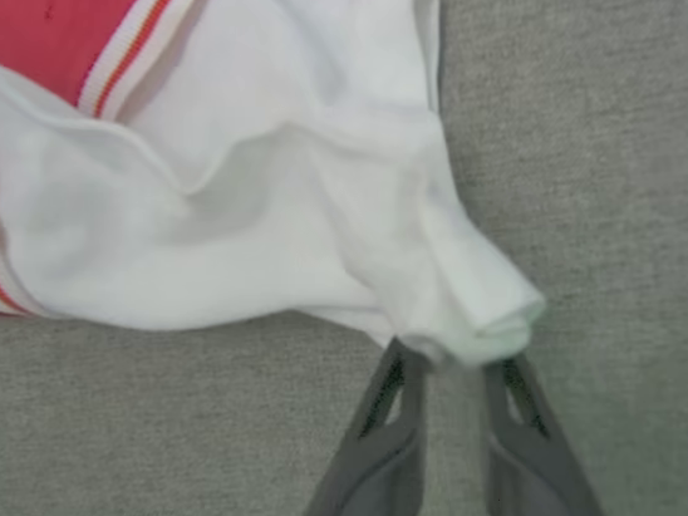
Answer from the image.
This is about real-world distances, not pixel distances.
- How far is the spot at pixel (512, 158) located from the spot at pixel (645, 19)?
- 39 millimeters
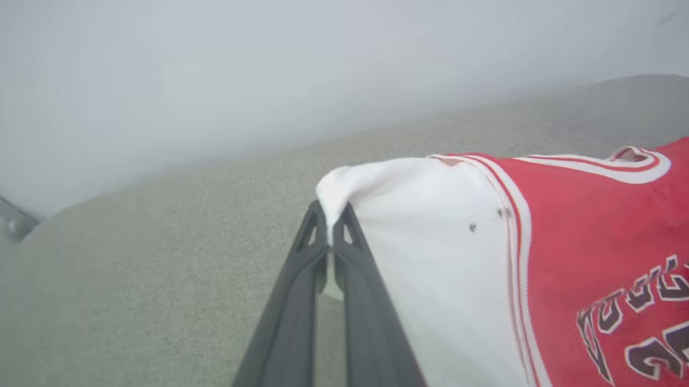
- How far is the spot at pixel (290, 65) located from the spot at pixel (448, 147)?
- 275 millimeters
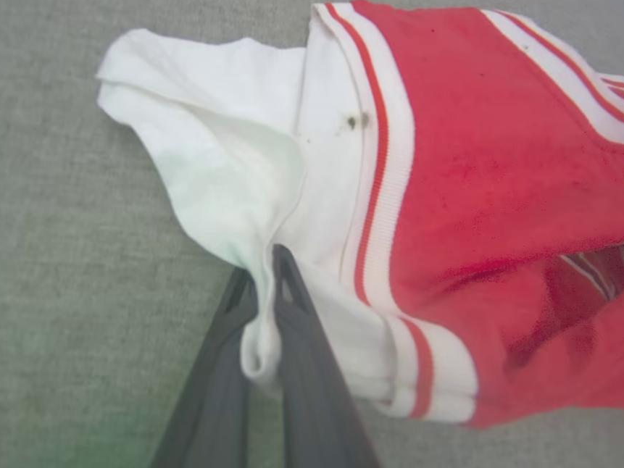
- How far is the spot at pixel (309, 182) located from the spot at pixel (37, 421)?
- 104 millimeters
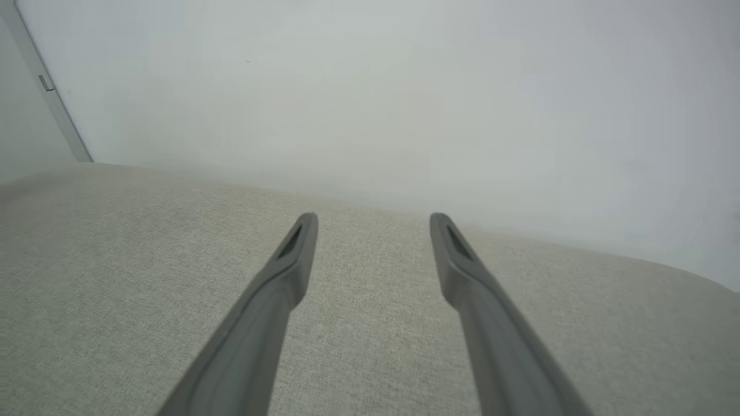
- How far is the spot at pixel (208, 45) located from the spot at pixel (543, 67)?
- 545 millimeters
